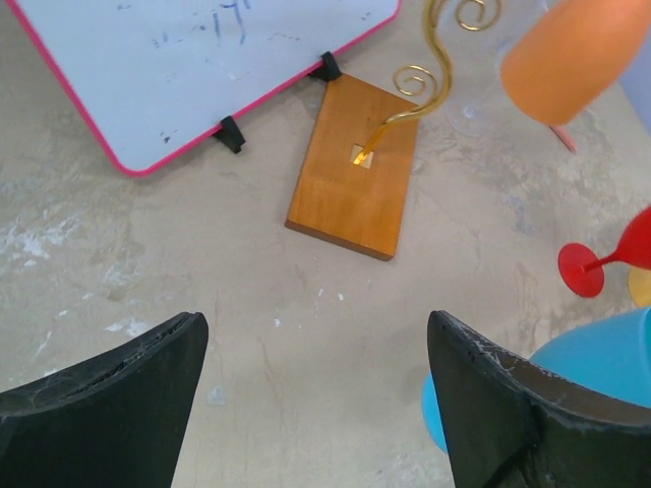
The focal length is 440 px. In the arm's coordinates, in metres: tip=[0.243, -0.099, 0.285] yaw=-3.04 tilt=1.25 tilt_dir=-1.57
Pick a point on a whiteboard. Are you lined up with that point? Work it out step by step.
Whiteboard: pixel (165, 65)
Where the gripper would land if lowered straight down: (234, 390)
Error right in the picture: about -0.093 m
Error up in the picture: about 0.261 m
Picture right, in the arm's axes = (cos(yaw), sin(yaw)) = (cos(-3.04), sin(-3.04)) = (-0.995, -0.101)
Picture up, in the arm's axes = (-sin(yaw), cos(yaw)) = (0.101, -0.995)
Move = error right * picture right + error up * picture up = -0.093 * (-0.995, -0.101) + 0.261 * (0.101, -0.995) = (0.119, -0.250) m
Target = tip + move = (0.243, -0.099) + (0.119, -0.250) = (0.362, -0.349) m
Distance to move = sqrt(0.119^2 + (-0.250)^2) = 0.277 m
Lined up (within 0.02 m)? 0.277 >= 0.02, so no
